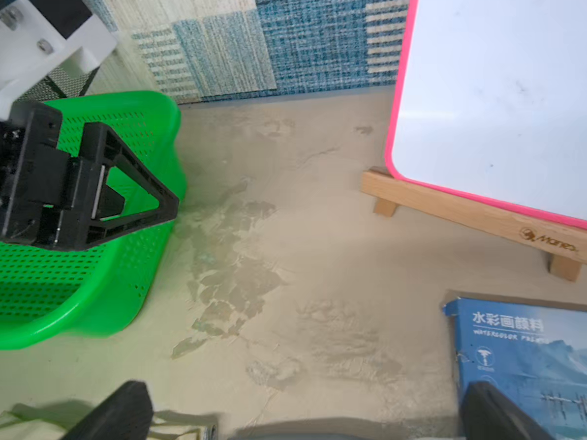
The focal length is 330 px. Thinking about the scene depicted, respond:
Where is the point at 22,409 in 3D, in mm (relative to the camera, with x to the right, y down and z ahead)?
(-248, 162, 317)

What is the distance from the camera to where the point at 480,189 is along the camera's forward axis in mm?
260

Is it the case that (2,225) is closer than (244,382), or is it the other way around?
(2,225)

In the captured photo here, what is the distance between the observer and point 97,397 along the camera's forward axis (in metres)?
0.305

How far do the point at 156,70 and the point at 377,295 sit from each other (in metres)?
0.473

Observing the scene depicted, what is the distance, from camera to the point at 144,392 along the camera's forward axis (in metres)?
0.097

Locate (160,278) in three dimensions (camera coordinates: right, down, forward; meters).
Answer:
(-0.141, 0.057, 0.360)

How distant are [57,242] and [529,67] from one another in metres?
0.302

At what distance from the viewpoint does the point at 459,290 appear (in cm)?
28.3

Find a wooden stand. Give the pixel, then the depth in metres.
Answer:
(494, 223), 0.254 metres

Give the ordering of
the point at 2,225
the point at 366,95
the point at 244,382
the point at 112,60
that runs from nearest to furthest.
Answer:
the point at 2,225 → the point at 244,382 → the point at 366,95 → the point at 112,60

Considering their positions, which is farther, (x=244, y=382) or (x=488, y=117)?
(x=244, y=382)

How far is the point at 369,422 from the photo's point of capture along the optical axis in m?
0.248

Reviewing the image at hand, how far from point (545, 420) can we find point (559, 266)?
11.6 cm

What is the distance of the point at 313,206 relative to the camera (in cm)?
36.9

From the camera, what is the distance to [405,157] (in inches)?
10.88

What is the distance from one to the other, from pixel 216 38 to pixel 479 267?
1.450ft

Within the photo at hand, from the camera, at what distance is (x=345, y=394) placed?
261 millimetres
